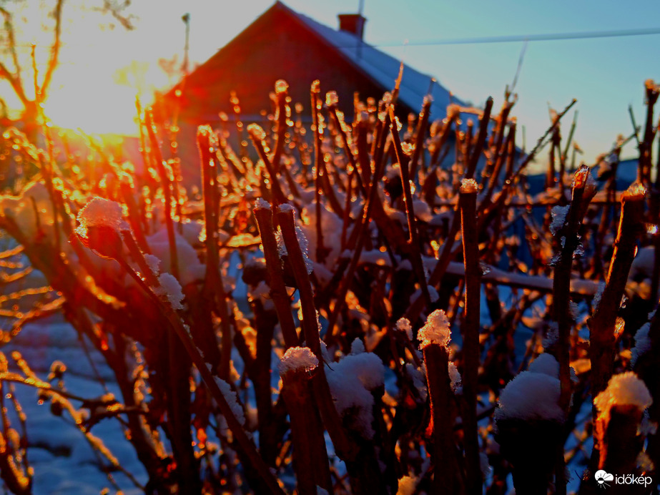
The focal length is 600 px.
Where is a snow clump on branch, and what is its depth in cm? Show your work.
Position in the image: (297, 360)
Edges: (277, 365), (316, 357)
Size in the image = sqrt((316 - 277)^2 + (365 - 357)^2) = 40 px
Physical size ≈ 1.8 cm
Distance = focal length * physical size / size in the image = 600 * 1.8 / 40 = 27.0 cm
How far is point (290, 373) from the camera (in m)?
0.268
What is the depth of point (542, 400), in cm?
27.3
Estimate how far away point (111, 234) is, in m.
0.288
